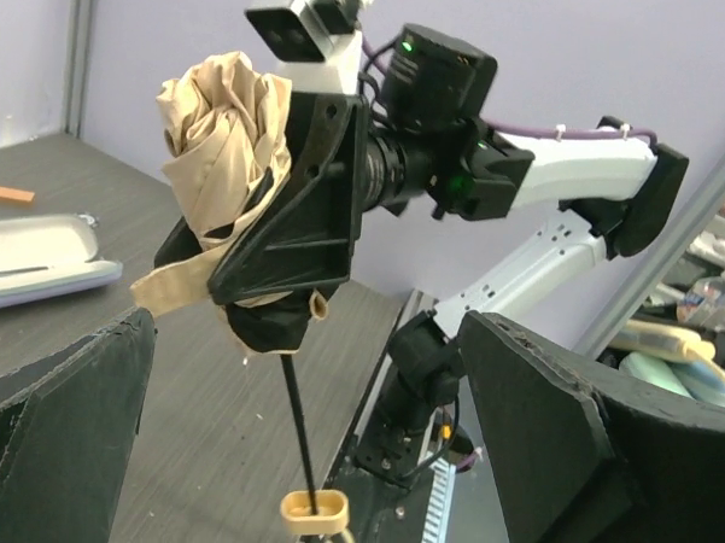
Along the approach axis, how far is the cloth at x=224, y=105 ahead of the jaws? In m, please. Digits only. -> 0.120
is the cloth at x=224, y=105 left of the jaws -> Yes
